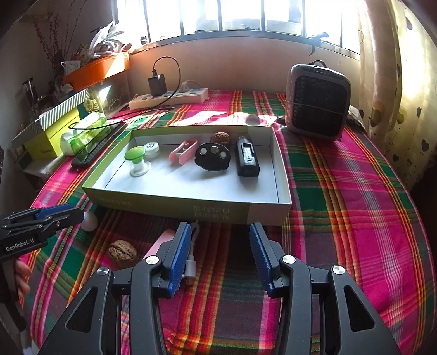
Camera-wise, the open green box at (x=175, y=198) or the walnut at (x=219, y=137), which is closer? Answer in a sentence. Comparing the open green box at (x=175, y=198) and the walnut at (x=219, y=137), the smaller distance from the camera belongs to the open green box.
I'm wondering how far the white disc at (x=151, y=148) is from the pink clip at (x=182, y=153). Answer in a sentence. The white disc at (x=151, y=148) lies at a distance from the pink clip at (x=182, y=153) of about 5.5 centimetres.
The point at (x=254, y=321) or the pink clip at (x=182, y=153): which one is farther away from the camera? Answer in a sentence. Measured from the camera, the farther of the point at (x=254, y=321) and the pink clip at (x=182, y=153) is the pink clip at (x=182, y=153).
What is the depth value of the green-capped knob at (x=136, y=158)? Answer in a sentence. Looking through the camera, the green-capped knob at (x=136, y=158) is about 21.3 centimetres away.
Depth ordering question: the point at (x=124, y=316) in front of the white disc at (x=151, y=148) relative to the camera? yep
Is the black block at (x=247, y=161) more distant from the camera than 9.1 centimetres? yep
